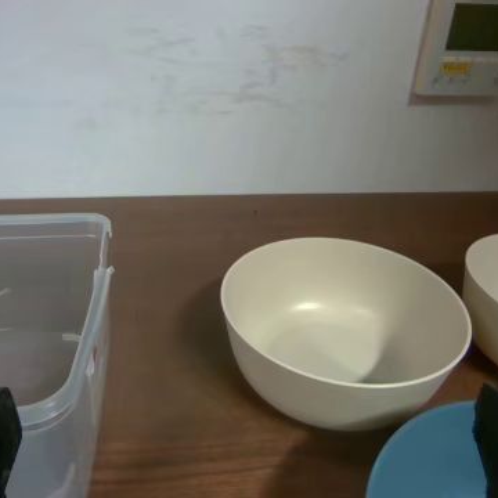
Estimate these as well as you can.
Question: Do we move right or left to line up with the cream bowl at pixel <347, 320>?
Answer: right

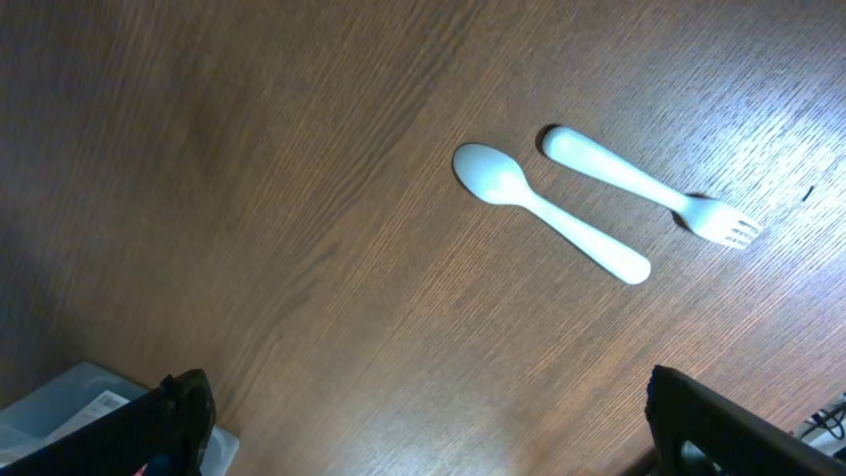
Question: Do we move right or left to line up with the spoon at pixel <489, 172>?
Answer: right

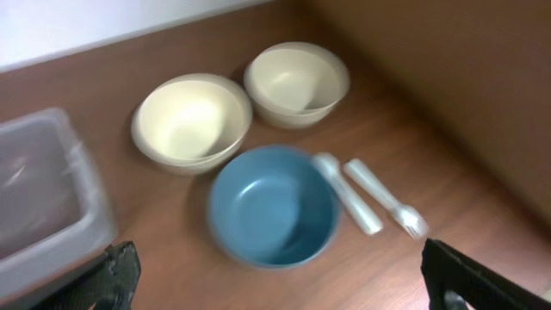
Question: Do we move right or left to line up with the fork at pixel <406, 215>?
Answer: right

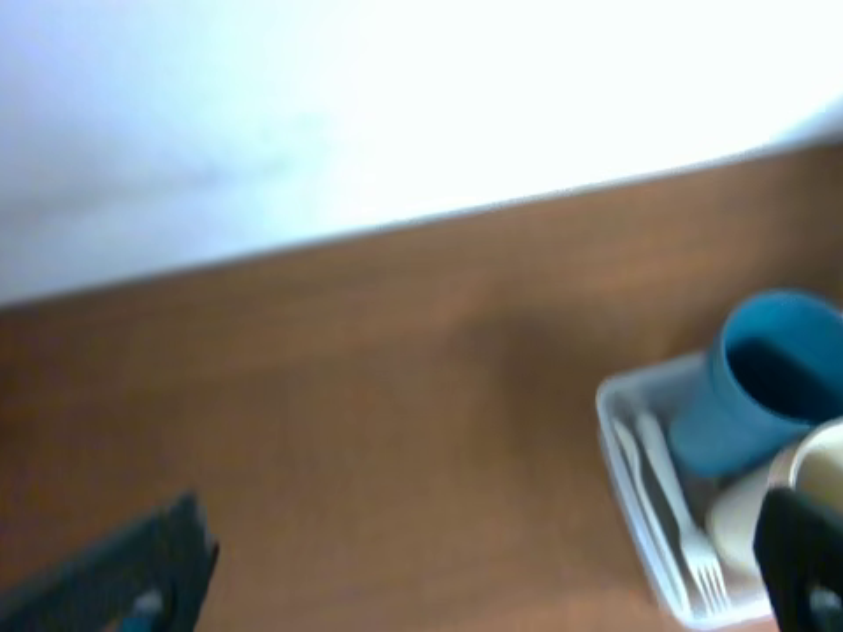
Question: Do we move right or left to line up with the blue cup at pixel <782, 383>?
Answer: right

